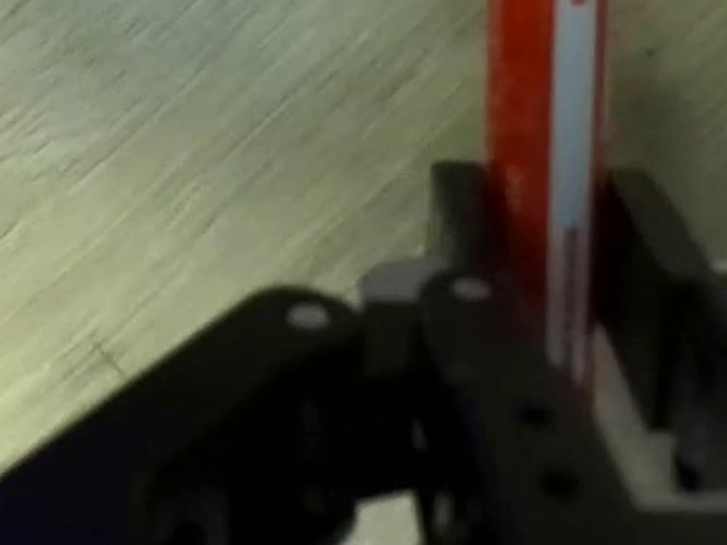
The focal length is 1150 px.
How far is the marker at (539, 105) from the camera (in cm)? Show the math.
Real size ≈ 1.6 cm
Endpoints: (487, 103), (603, 109)
Size in the image = √((603 - 487)² + (109 - 103)²) = 116 px
Depth = focal length × real size / size in the image = 1150 × 1.6 / 116 = 15.9 cm
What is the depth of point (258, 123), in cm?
30.6
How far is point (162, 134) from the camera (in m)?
0.308
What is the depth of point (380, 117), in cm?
30.4
